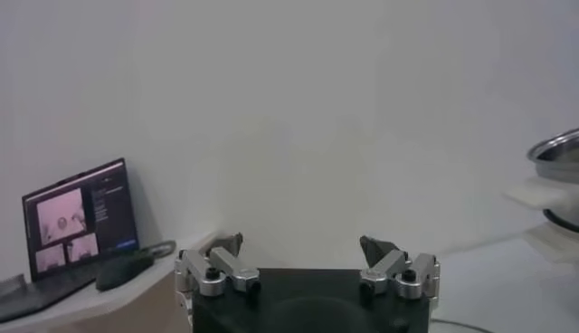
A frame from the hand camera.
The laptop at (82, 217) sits 0.829 metres from the camera.
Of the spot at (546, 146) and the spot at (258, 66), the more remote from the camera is the spot at (258, 66).
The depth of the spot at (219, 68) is 0.723 metres.
